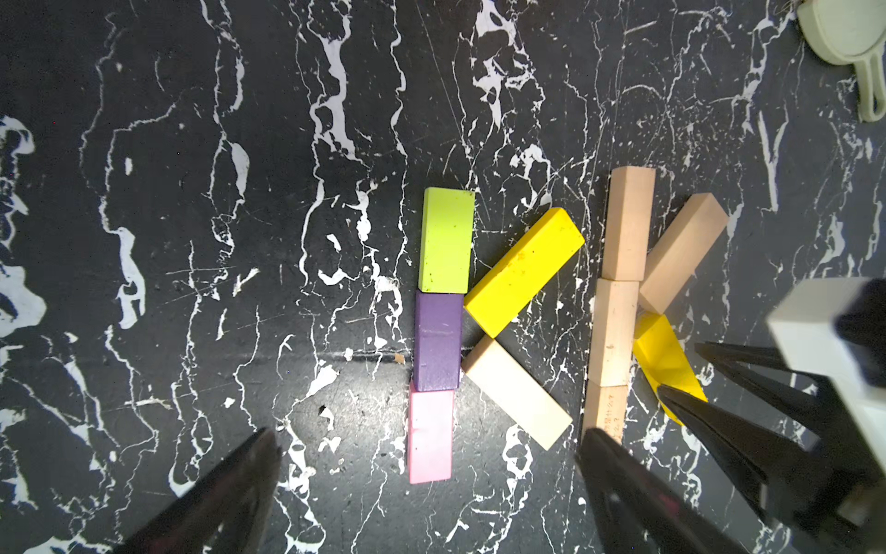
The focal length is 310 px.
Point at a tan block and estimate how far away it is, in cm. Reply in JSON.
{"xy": [675, 256], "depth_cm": 23.2}
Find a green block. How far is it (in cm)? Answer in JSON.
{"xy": [447, 220], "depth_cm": 19.1}
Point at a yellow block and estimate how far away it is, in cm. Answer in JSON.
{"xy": [503, 293], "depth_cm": 20.4}
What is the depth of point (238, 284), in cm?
18.4
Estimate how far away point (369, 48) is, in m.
0.184
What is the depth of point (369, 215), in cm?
19.5
